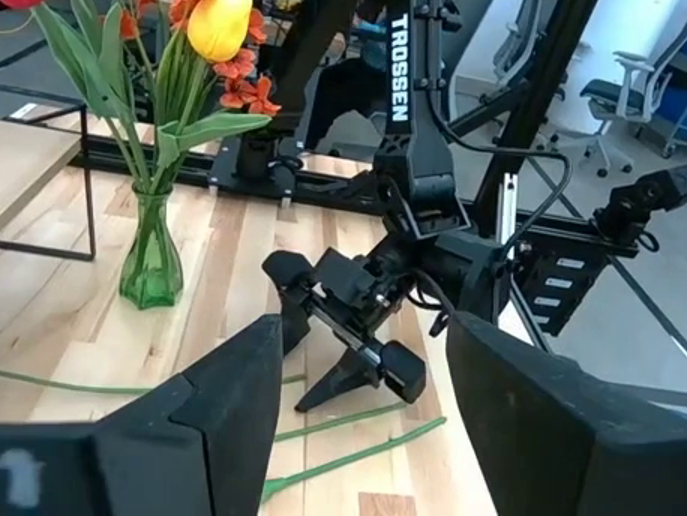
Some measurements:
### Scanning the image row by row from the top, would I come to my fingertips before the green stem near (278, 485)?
yes

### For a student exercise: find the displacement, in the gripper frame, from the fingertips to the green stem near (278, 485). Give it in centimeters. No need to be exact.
left 5 centimetres; down 24 centimetres; forward 19 centimetres

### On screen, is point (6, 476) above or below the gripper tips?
below

